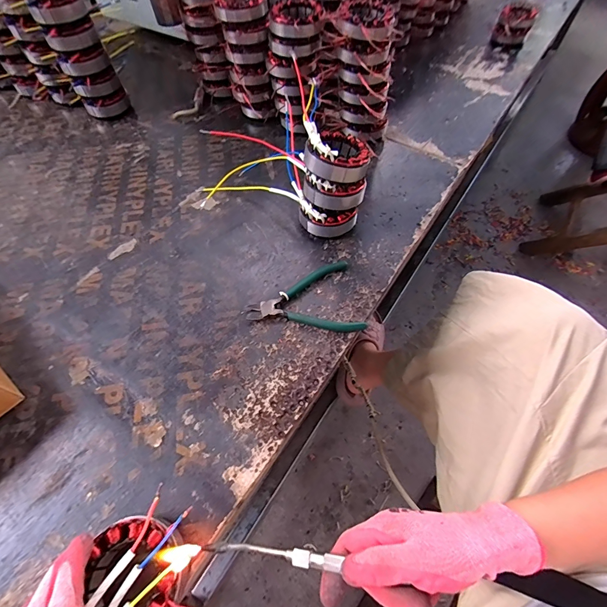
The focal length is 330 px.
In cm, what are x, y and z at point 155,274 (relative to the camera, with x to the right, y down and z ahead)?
(-21.2, -4.1, 47.7)

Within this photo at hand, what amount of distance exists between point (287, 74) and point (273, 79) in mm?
44

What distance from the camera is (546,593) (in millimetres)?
312

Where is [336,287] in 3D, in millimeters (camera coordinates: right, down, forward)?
(47, -23, 467)

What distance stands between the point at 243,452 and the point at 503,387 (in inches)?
14.26

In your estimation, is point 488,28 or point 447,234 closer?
point 488,28

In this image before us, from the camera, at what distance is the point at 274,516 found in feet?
2.600

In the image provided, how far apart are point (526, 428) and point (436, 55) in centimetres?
90.4

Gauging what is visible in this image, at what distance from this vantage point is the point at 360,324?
42.8 centimetres

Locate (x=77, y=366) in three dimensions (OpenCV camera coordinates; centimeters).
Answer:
(-27.1, 7.5, 40.0)

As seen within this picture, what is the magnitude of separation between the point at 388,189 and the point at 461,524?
1.605 feet

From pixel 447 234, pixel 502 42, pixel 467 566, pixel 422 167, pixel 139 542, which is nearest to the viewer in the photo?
pixel 467 566

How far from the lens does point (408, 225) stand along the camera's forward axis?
1.733ft

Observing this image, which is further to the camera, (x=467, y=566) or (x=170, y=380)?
(x=170, y=380)

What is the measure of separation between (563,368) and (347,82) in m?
0.548

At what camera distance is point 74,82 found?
0.637 m

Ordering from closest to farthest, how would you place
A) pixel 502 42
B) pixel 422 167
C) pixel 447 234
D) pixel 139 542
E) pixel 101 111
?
pixel 139 542
pixel 422 167
pixel 101 111
pixel 502 42
pixel 447 234

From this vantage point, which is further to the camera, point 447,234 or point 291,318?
point 447,234

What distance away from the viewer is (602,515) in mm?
269

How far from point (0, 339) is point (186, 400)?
0.849 feet

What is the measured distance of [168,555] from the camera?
0.263 m

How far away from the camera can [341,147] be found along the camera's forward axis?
0.475 meters

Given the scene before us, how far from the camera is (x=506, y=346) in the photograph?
1.543ft
